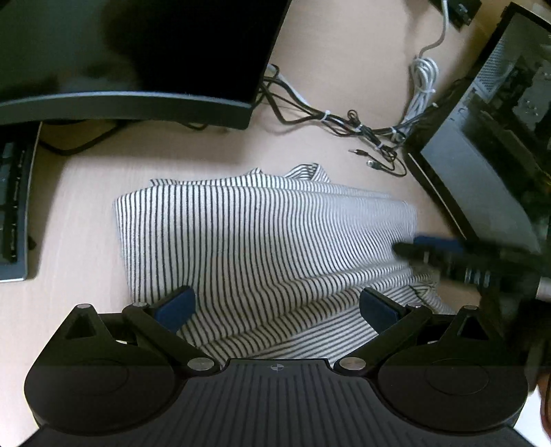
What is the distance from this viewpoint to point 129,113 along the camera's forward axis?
0.410 feet

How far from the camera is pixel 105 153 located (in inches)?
8.20

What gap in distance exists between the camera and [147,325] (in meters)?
0.08

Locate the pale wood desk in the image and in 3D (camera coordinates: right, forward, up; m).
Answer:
[86,179], at (-0.176, 0.185, 0.044)

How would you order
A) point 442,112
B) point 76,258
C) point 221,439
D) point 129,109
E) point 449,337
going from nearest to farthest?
point 221,439, point 449,337, point 129,109, point 76,258, point 442,112

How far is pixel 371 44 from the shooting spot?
0.30 meters

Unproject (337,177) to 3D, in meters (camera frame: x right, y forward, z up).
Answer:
(0.073, 0.313, 0.063)

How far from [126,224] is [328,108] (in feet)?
1.18

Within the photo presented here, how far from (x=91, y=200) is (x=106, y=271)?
0.230 feet

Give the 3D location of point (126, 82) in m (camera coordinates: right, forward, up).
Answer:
(-0.088, 0.111, 0.084)

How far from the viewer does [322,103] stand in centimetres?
37.7

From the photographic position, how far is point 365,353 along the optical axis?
6.5 centimetres

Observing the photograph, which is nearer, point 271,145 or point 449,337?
point 449,337

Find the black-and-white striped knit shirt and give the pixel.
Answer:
[262, 241]

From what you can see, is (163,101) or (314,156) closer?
(163,101)

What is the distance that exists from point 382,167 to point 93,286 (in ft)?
1.30

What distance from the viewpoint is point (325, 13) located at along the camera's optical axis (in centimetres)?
25.4

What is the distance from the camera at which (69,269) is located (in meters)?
0.14

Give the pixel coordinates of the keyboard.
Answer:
(14, 206)

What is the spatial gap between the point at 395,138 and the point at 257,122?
27.0 cm
